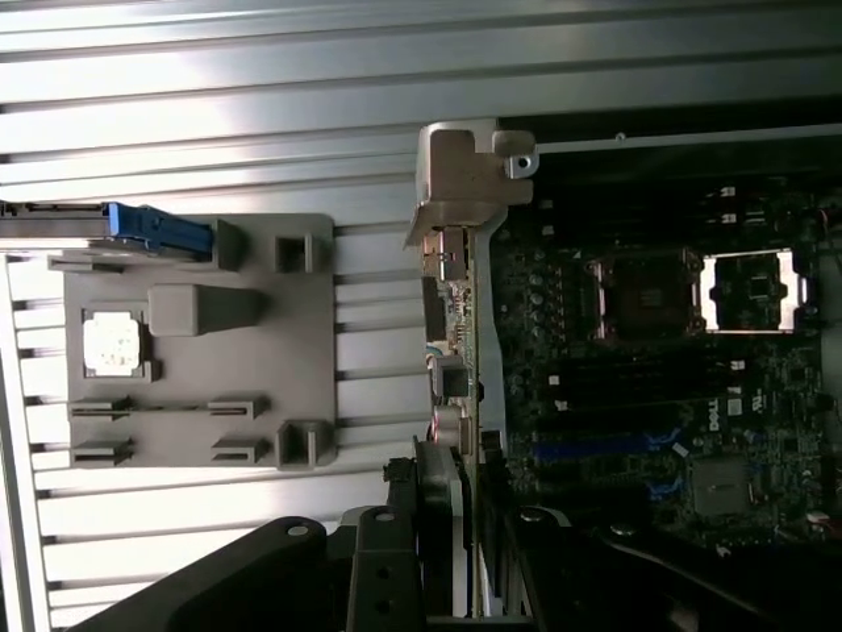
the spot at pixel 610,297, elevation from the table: 2 cm
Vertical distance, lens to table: 43 cm
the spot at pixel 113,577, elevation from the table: 0 cm
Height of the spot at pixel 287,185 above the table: 0 cm
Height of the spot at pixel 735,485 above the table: 2 cm
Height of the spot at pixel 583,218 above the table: 2 cm
